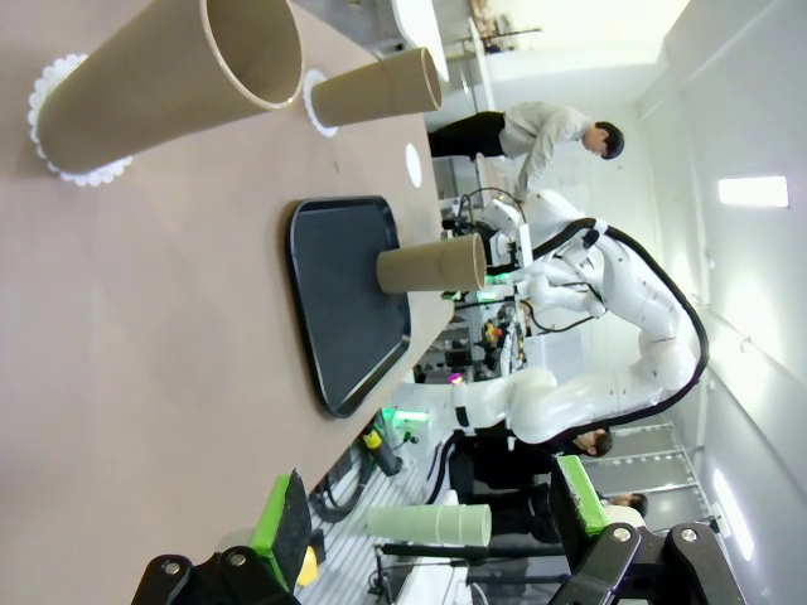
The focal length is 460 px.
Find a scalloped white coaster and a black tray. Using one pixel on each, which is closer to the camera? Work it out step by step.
Scalloped white coaster: pixel (63, 66), depth ~ 21.7 cm
Black tray: pixel (357, 330), depth ~ 62.7 cm
Compare the depths: 21.7 < 62.7
Closer: scalloped white coaster
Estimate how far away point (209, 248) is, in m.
0.366
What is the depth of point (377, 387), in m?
0.670
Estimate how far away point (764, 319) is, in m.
2.297
